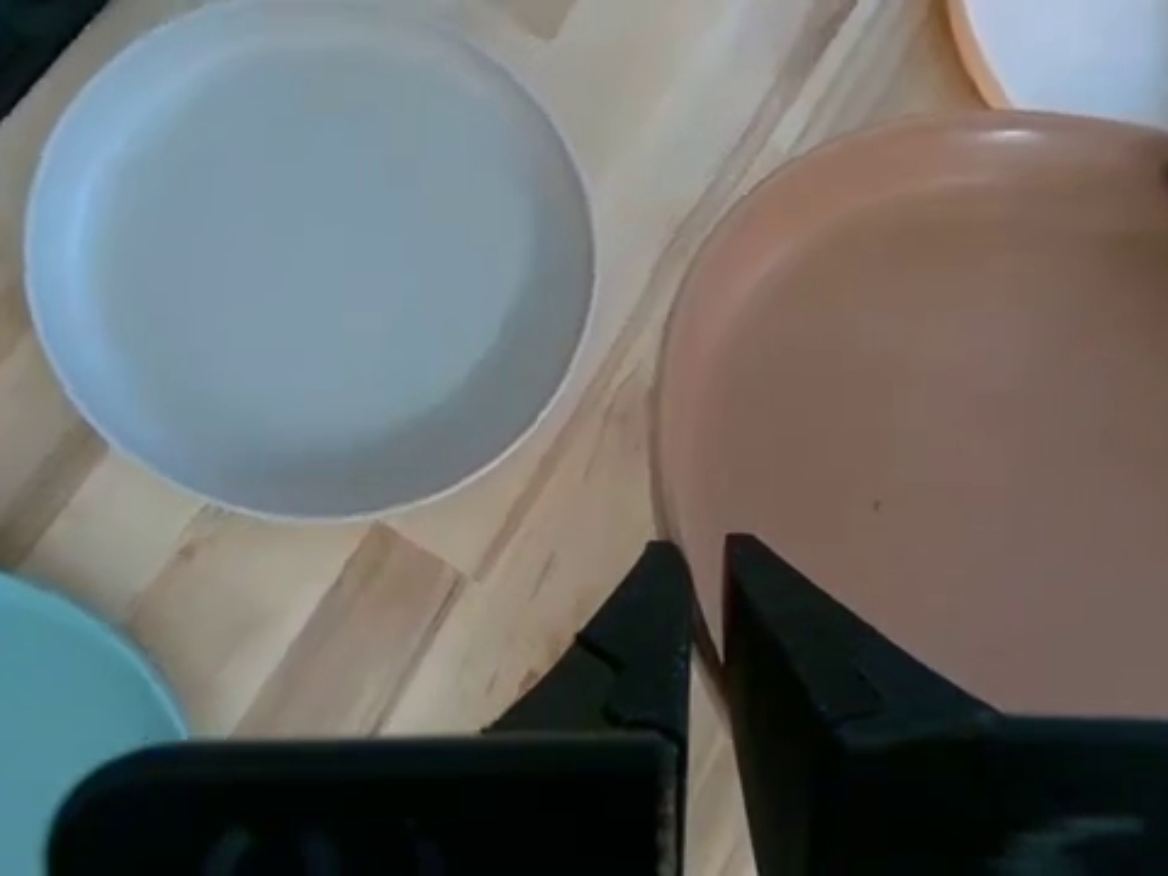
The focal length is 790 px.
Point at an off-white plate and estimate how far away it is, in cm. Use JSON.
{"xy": [310, 234], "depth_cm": 28.6}
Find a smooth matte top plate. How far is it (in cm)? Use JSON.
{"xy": [1030, 378], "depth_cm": 15.9}
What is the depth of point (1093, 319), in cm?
16.8
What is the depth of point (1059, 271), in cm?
17.1
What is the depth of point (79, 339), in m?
0.260
